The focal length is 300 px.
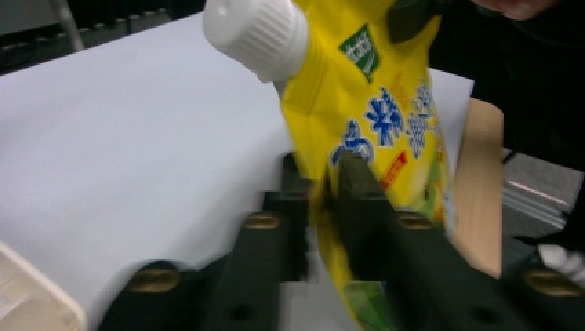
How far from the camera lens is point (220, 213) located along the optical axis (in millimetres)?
234

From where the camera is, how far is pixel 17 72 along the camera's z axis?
1.181 feet

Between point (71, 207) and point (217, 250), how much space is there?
119mm

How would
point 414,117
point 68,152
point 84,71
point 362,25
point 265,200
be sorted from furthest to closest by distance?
point 84,71 > point 68,152 > point 414,117 > point 362,25 > point 265,200

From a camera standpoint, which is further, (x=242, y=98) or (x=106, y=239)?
(x=242, y=98)

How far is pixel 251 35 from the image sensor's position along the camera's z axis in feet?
0.30

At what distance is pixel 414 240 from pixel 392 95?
0.09m

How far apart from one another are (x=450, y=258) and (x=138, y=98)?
14.29 inches

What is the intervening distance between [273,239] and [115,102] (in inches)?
13.34

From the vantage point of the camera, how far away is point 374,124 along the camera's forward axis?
0.410 feet

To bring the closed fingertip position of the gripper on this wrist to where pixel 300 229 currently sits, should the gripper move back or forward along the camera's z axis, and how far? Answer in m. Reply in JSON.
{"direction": "back", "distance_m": 0.032}

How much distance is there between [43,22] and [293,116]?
1879mm

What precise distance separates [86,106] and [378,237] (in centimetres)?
35.6

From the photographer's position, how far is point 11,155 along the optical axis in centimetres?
25.9

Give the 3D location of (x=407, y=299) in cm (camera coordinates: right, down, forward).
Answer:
(2.3, 2.7, 6.1)

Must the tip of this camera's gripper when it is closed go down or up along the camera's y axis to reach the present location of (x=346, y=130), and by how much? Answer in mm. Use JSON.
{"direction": "up", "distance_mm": 20}

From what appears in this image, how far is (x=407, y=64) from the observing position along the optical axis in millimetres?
160

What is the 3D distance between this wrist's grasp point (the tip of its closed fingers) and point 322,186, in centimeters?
1.6

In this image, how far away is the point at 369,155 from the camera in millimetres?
118

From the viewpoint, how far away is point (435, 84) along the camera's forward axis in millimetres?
434

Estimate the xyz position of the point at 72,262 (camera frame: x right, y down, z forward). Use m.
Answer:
(-0.143, 0.063, 0.193)

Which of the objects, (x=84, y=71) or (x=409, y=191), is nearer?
(x=409, y=191)

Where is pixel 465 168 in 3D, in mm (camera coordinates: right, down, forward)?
(188, 3, 324)

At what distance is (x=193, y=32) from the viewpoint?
0.50 meters

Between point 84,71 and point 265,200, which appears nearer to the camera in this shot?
point 265,200

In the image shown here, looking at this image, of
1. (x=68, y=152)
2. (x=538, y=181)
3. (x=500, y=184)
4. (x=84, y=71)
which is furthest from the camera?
(x=538, y=181)

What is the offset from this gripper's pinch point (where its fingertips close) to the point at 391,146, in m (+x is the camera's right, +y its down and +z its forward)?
(0.035, -0.016, 0.022)
